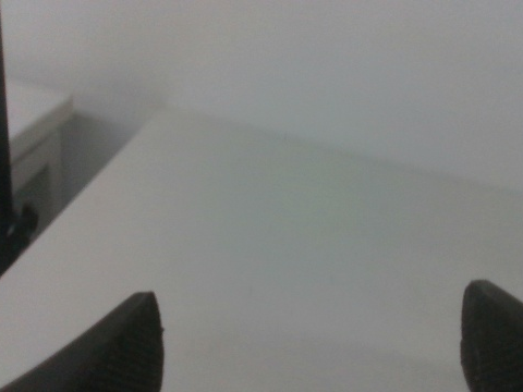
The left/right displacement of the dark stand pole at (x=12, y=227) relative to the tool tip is 249 mm to the left.
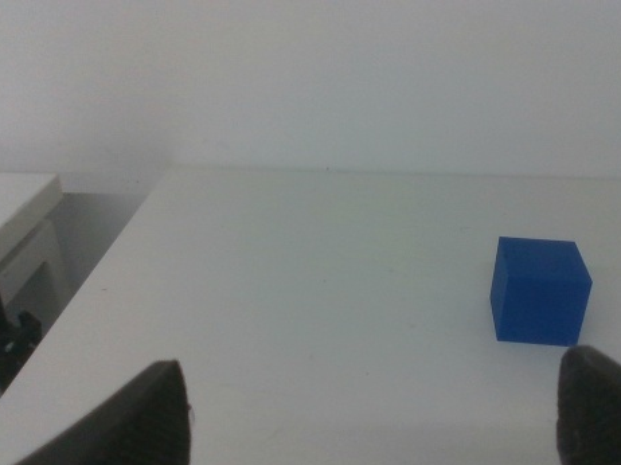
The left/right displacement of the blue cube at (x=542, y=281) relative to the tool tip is 106 mm to the right.
